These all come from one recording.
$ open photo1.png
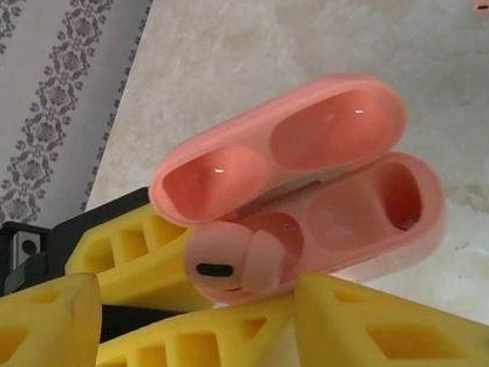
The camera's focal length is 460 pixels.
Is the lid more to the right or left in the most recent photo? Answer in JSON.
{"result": "right"}
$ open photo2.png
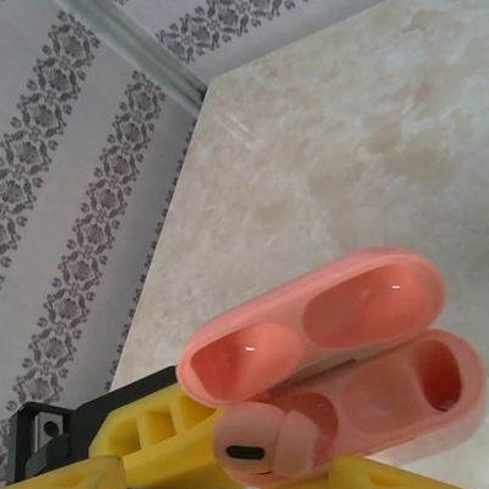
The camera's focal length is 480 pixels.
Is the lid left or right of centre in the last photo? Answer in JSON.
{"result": "right"}
